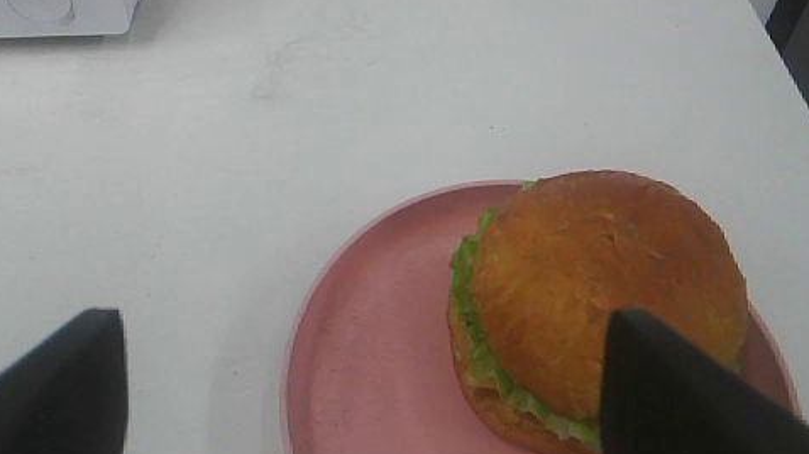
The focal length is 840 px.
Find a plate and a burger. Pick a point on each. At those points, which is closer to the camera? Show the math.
Plate: pixel (385, 398), depth ≈ 36.9 cm
Burger: pixel (596, 309), depth ≈ 29.1 cm
Depths: 29.1 < 36.9
Answer: burger
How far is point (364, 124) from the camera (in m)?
0.49
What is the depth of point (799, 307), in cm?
40.7
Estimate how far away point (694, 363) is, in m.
0.10
